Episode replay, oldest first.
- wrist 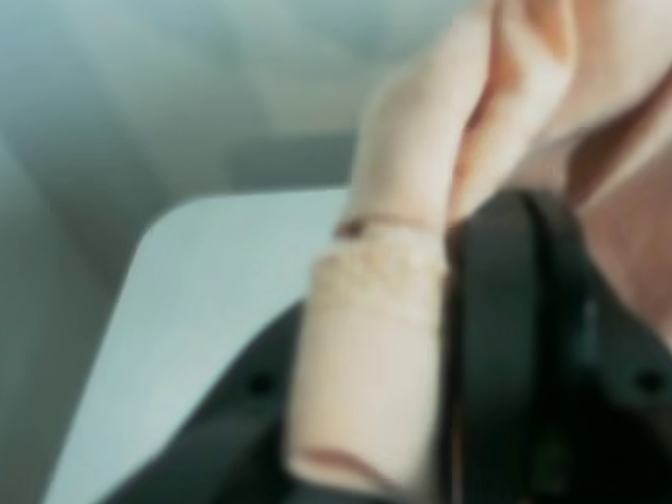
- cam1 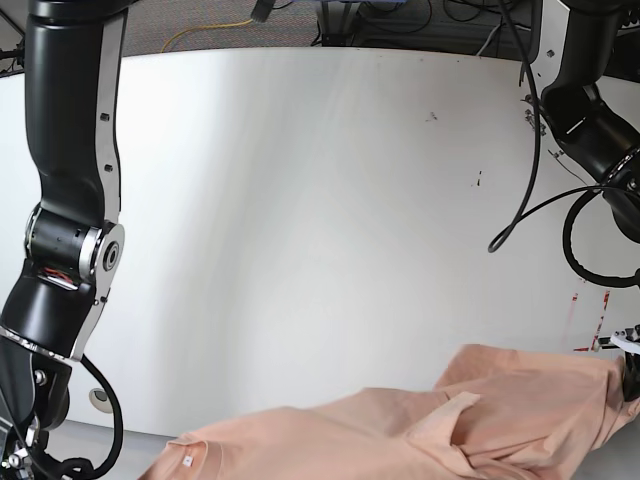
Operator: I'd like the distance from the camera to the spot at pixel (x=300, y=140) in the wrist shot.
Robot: That's 697 millimetres.
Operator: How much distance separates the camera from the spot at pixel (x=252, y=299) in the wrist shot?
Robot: Somewhere near 601 millimetres.
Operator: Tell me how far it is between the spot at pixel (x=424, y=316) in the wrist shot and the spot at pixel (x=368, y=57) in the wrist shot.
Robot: It's about 552 millimetres.
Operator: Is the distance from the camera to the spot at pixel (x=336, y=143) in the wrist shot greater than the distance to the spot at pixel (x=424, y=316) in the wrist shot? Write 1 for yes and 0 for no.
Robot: 1
